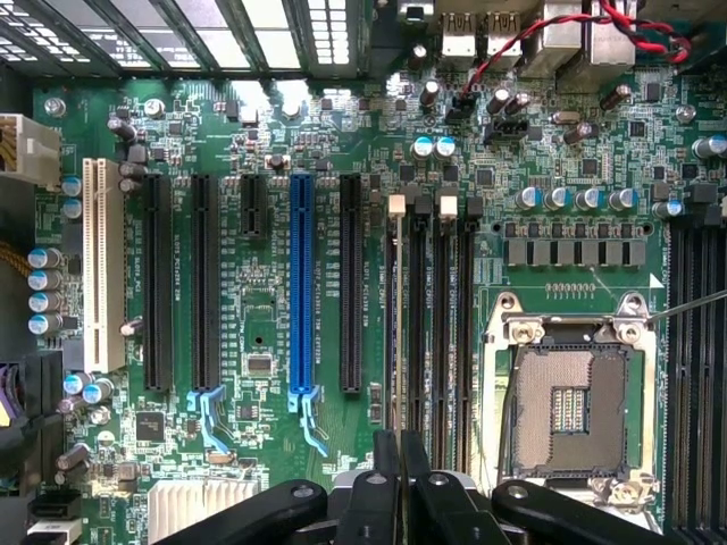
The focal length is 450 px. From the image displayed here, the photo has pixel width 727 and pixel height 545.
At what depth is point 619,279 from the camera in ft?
0.637

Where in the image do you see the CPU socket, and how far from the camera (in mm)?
(563, 409), 194 mm

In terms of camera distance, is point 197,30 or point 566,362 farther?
point 566,362

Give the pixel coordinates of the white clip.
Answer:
(397, 203)

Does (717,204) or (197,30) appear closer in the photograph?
(197,30)

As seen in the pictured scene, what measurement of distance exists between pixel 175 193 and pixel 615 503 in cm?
23.2

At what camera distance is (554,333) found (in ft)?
0.634

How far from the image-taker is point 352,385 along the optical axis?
18.9cm

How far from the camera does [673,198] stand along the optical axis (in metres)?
0.194

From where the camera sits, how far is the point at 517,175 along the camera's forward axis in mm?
193

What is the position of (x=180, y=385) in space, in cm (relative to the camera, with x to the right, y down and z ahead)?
(-7.9, 4.7, 19.3)

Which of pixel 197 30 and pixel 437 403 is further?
pixel 437 403

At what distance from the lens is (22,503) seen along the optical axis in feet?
0.612

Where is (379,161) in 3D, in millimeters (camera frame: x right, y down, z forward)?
(7, -50, 192)

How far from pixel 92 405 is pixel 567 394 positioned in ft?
0.677

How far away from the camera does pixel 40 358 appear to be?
180 millimetres

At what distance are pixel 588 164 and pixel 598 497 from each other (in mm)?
145

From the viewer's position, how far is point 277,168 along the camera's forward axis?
0.629 feet

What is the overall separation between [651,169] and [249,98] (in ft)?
0.582
